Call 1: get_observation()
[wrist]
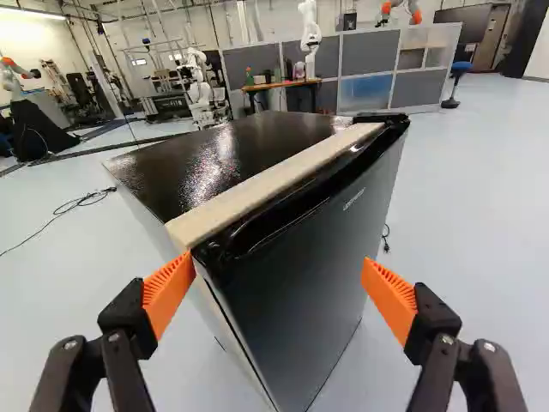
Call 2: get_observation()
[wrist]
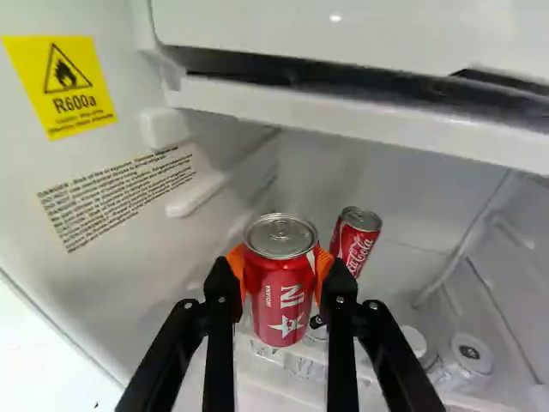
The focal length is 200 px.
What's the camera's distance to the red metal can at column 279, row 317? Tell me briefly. The camera is 15.3 centimeters from the red metal can at column 279, row 317.
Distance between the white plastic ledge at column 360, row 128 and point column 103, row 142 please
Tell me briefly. It comes to 12.2 centimeters.
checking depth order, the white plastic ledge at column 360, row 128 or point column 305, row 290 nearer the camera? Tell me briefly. It looks like the white plastic ledge at column 360, row 128 is nearer.
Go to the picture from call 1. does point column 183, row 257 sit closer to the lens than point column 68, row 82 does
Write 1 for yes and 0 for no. 1
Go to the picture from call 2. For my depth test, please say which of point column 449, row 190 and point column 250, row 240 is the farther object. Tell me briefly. Point column 449, row 190 is the more distant one.
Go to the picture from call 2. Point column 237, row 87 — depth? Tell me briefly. That's 10.4 centimeters.
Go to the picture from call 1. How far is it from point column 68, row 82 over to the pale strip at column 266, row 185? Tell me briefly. Just about 742.9 centimeters.
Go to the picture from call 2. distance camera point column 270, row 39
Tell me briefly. 8.1 centimeters, roughly.
